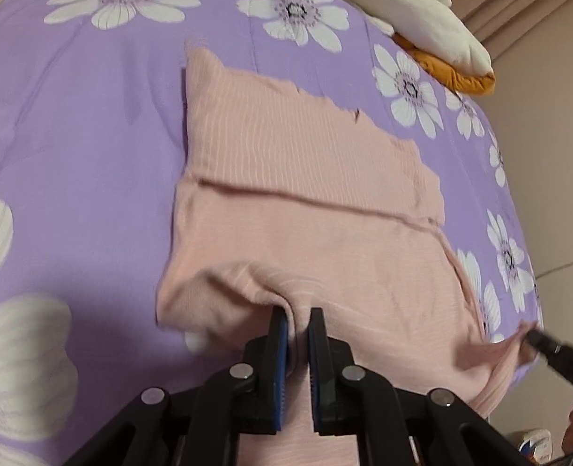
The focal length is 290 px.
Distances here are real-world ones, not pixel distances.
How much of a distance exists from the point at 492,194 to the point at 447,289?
0.553 m

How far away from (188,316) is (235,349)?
37mm

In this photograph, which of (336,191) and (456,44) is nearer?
(336,191)

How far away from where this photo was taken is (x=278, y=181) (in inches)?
8.86

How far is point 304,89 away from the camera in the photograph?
0.350 m

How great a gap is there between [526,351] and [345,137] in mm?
319

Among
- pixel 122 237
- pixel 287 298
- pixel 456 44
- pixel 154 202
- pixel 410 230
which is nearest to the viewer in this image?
pixel 287 298

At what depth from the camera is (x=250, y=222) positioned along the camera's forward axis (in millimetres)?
209

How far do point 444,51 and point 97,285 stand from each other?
862mm

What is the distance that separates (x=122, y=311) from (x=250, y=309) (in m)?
0.080

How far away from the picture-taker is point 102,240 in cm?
15.0

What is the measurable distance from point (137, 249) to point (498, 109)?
1758 mm

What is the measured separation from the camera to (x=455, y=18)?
50.9 cm

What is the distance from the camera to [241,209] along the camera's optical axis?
0.689 feet

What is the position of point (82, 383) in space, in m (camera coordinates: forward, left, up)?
(0.109, 0.110, -0.078)

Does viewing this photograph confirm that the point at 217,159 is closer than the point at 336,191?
Yes

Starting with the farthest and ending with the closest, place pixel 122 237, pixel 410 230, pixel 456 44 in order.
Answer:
pixel 456 44 > pixel 410 230 > pixel 122 237

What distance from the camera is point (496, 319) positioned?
14.74 inches

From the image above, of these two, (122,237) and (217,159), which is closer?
(122,237)

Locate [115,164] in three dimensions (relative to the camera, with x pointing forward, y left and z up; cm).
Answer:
(17.4, 12.2, 4.9)

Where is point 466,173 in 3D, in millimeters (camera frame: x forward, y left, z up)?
(559, -412, 141)

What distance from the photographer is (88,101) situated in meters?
0.180

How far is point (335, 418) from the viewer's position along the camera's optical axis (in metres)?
0.061
